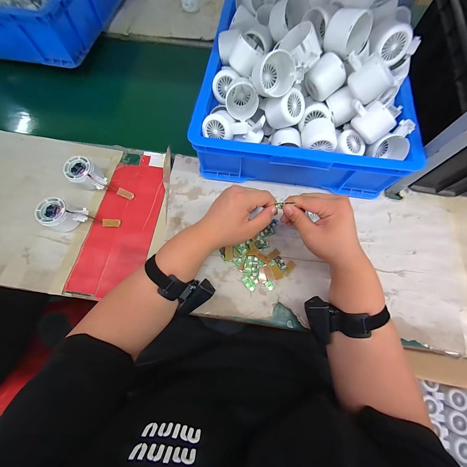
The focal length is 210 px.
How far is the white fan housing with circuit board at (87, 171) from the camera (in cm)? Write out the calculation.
Edge pixels: (64, 164), (107, 184)
Real span ≈ 10.2 cm
Apparent span = √((107 - 64)² + (184 - 164)²) = 47 px
Depth = focal length × real span / apparent span = 210 × 10.2 / 47 = 45.6 cm
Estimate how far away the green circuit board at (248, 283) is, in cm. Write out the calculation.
Edge pixels: (243, 275), (253, 290)
Real span ≈ 3.6 cm
Apparent span = √((253 - 243)² + (290 - 275)²) = 18 px
Depth = focal length × real span / apparent span = 210 × 3.6 / 18 = 42.0 cm
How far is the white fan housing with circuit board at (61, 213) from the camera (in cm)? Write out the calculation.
Edge pixels: (38, 204), (85, 222)
Real span ≈ 9.9 cm
Apparent span = √((85 - 38)² + (222 - 204)²) = 50 px
Depth = focal length × real span / apparent span = 210 × 9.9 / 50 = 41.6 cm
